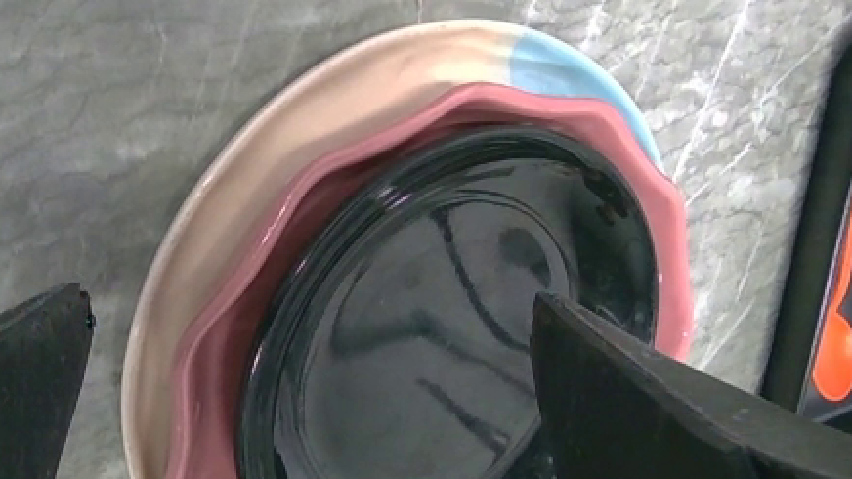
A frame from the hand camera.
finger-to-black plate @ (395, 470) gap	4.0 in
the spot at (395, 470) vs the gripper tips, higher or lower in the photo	lower
